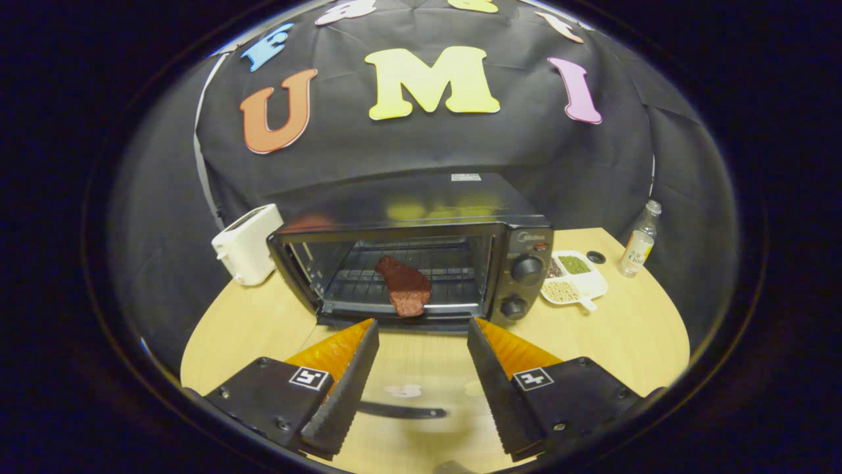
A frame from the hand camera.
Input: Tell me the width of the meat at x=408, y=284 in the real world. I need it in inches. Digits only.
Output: 2.3
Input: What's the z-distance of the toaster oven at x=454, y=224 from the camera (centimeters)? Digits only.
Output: 19.1
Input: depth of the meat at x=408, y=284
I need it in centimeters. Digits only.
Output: 30.0
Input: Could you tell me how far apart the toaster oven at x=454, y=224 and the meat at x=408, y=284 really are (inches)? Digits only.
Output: 5.9
